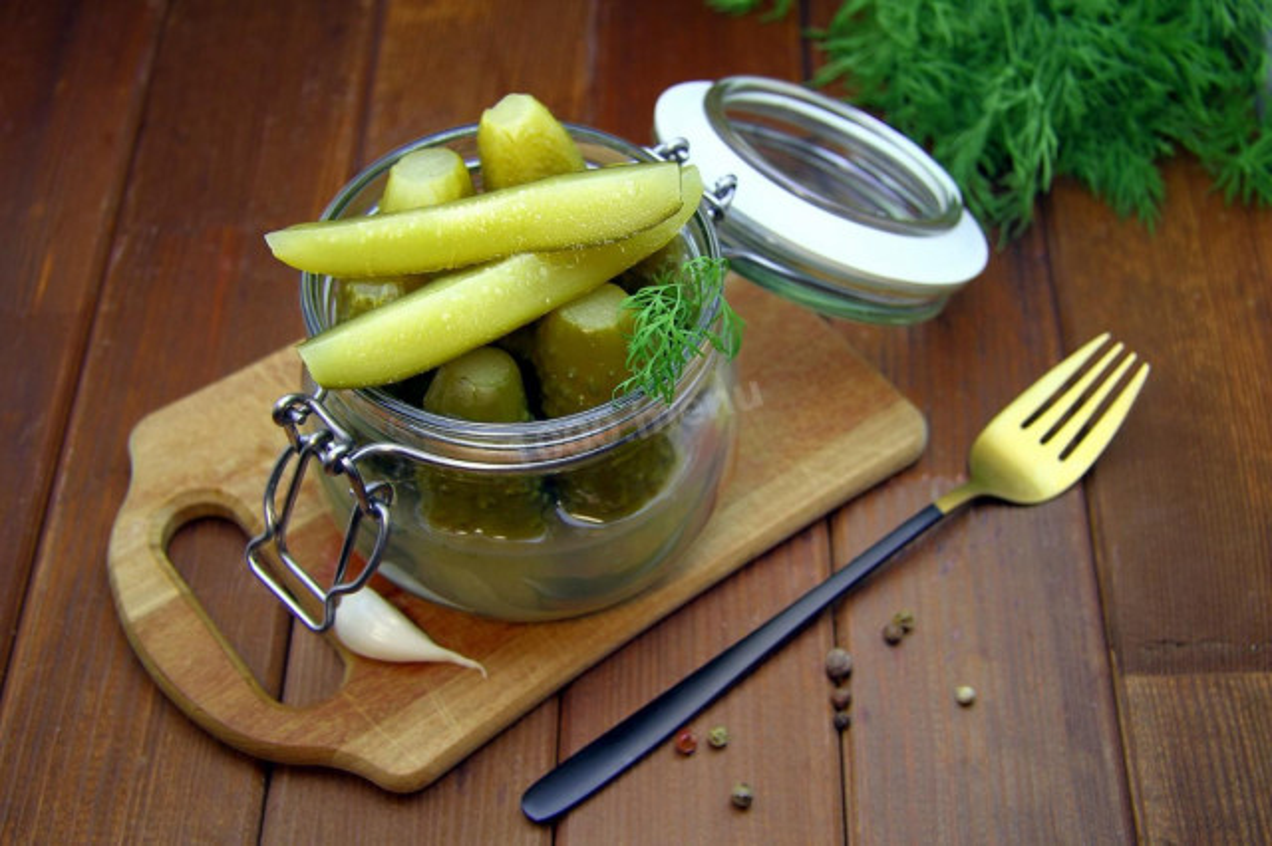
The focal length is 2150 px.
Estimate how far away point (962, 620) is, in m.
0.54
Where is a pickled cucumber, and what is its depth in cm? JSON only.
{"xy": [487, 225], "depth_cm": 45.4}
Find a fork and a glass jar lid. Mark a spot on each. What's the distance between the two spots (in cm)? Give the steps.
Fork: at (992, 471), depth: about 55.6 cm
Glass jar lid: at (825, 199), depth: about 54.2 cm
Offset in the image plane: about 8.2 cm
Depth offset = 55.6 - 54.2 = 1.4 cm
Distance = sqrt(offset in the image plane^2 + depth offset^2) = sqrt(8.2^2 + 1.4^2) = 8.3 cm
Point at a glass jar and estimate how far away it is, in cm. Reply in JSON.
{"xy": [511, 475], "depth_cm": 47.3}
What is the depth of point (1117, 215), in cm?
61.9
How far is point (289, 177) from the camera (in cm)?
62.9
